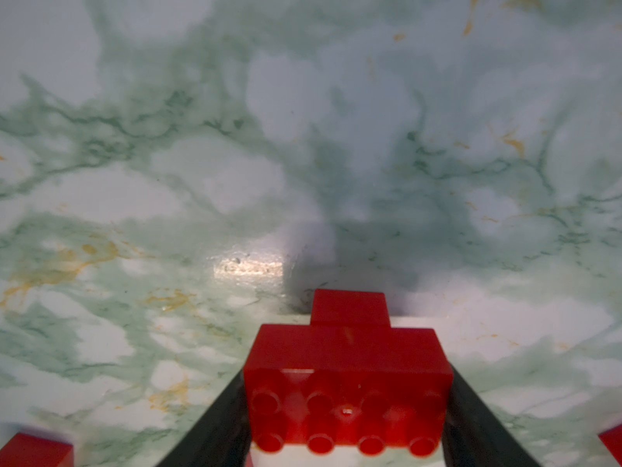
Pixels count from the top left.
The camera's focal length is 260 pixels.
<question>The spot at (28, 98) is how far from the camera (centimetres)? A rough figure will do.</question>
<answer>About 10cm.</answer>
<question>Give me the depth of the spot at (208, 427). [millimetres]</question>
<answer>Roughly 68mm.</answer>
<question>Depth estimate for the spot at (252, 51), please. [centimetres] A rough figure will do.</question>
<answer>The spot at (252, 51) sits about 9cm away.</answer>
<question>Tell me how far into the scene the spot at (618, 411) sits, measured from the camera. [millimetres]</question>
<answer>Roughly 134mm.</answer>
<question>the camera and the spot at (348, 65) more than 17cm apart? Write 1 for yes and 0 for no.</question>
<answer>0</answer>
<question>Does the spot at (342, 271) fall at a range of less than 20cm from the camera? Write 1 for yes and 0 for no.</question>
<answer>1</answer>
